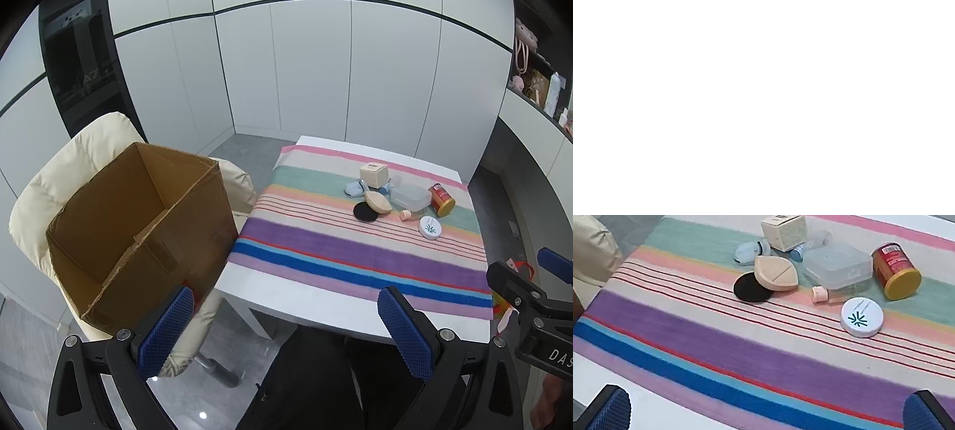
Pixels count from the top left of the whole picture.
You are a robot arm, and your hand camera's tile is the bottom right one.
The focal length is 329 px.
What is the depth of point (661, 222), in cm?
58.2
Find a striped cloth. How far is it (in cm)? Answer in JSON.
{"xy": [763, 353], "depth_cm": 39.5}
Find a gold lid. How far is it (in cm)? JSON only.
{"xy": [902, 286], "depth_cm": 41.7}
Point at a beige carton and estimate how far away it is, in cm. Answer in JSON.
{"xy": [785, 228], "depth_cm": 46.9}
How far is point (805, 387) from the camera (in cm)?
36.3
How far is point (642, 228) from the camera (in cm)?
133.0
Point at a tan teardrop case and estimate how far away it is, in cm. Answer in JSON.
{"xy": [774, 273], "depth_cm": 44.4}
